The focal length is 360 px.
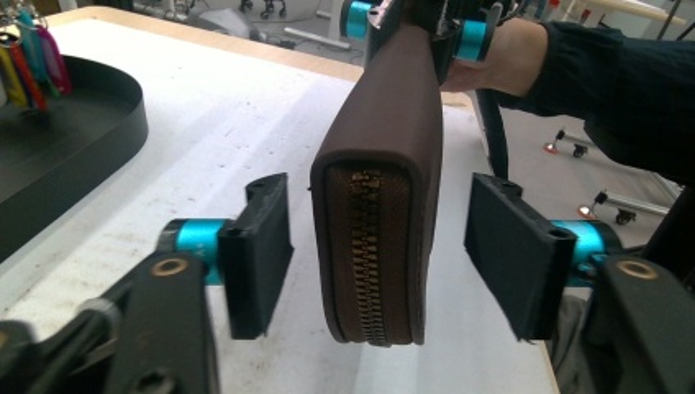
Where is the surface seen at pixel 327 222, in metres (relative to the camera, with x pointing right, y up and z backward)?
(-0.005, -0.006, -0.083)

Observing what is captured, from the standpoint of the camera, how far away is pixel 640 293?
0.061 metres

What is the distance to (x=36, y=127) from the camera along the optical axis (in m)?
0.260

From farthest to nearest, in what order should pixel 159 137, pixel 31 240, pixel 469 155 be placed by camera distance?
pixel 469 155, pixel 159 137, pixel 31 240

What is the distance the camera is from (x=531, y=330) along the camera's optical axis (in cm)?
7.9

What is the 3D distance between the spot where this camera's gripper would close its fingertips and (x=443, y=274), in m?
0.130

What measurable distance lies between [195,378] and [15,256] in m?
0.200

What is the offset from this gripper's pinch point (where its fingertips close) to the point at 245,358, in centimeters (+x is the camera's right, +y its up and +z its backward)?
(-5.7, -6.7, -4.9)

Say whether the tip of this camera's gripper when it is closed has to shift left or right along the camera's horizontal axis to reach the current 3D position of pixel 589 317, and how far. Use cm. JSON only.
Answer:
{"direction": "right", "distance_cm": 3.7}

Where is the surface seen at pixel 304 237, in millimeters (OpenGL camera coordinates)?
(-28, -26, -227)

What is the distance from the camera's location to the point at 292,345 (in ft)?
0.563

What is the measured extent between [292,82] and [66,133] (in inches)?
8.76

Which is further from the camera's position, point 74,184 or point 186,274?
point 74,184

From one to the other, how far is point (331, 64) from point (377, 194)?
45.1 centimetres

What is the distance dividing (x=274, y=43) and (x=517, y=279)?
6.644ft

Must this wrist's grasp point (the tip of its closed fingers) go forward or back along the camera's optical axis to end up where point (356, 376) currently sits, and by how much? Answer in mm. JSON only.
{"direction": "forward", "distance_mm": 52}

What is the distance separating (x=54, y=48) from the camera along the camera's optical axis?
244 millimetres

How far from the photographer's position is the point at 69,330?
0.063 meters

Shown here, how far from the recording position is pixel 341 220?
82 millimetres

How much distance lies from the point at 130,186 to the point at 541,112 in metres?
0.336

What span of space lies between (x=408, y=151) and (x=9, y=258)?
0.214 m

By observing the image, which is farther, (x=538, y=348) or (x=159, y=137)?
(x=159, y=137)

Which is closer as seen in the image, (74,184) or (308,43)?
(74,184)

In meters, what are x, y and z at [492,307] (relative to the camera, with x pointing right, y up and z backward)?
(0.087, -0.066, -0.212)

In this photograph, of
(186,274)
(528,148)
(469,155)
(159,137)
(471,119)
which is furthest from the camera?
(528,148)

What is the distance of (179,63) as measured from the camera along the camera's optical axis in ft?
1.287

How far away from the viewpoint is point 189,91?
0.348 metres
